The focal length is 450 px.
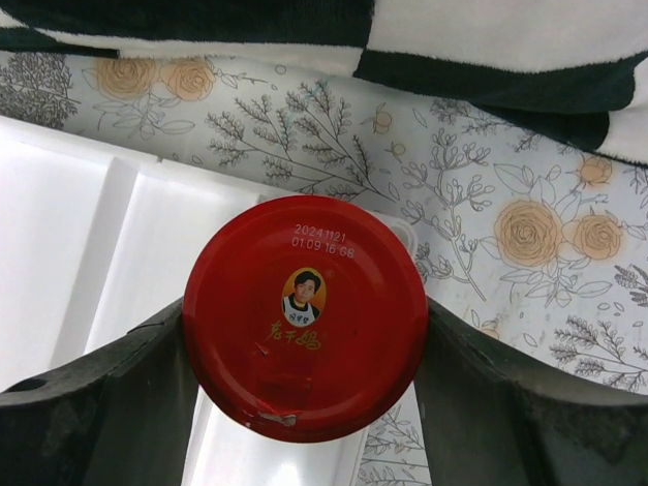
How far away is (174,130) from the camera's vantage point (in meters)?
0.266

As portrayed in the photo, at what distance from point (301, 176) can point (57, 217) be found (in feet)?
0.484

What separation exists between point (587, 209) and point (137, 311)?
0.884 ft

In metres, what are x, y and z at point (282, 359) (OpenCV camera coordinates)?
(-0.011, 0.030, 0.114)

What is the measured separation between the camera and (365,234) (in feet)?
0.396

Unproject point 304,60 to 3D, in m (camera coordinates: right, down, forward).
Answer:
(-0.010, -0.092, 0.226)

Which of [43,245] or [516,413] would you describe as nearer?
[516,413]

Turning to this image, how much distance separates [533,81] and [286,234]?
0.500ft

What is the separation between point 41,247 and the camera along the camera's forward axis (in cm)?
25.8

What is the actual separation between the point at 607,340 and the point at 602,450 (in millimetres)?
245

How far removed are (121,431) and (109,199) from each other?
0.702 ft

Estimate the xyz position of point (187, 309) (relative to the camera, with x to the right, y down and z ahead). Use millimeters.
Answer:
(-36, 18, 117)

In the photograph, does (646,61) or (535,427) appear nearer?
(535,427)

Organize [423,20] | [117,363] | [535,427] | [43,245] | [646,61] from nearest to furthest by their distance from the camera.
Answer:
[535,427] → [117,363] → [423,20] → [646,61] → [43,245]

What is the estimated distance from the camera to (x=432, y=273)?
0.260 meters

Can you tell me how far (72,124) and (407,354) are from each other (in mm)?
252

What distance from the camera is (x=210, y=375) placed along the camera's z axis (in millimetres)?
114

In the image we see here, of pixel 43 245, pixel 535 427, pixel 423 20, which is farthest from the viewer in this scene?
pixel 43 245

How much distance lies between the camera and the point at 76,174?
0.859 ft

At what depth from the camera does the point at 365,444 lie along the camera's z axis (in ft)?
0.820

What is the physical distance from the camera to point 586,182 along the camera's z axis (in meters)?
0.267

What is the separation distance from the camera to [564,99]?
224mm

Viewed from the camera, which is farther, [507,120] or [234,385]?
[507,120]
